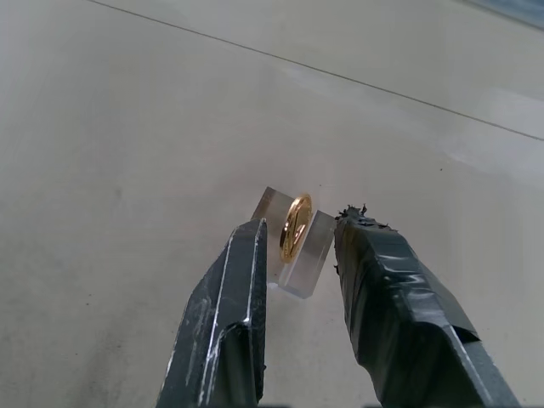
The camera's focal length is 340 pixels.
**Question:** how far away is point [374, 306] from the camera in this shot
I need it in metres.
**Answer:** 0.068

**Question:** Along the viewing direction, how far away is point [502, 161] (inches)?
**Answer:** 6.8

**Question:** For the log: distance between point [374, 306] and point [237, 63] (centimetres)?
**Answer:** 14.1

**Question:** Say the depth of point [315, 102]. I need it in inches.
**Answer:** 6.6

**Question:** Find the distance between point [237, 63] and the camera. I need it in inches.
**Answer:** 6.7

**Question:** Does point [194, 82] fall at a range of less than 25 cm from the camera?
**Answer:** yes

